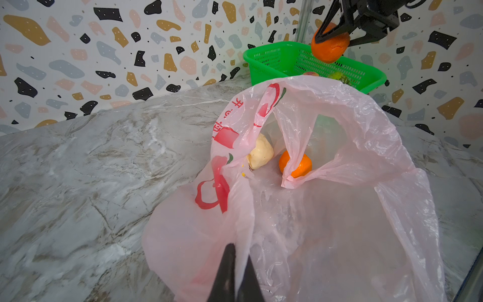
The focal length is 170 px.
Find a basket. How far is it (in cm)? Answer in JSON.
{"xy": [280, 49], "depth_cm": 63.1}
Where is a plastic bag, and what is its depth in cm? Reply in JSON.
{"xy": [311, 236], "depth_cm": 27.6}
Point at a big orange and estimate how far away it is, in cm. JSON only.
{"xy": [327, 50], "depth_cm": 35.4}
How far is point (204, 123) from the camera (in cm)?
46.2
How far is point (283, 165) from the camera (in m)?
0.32
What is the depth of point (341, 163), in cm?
23.3
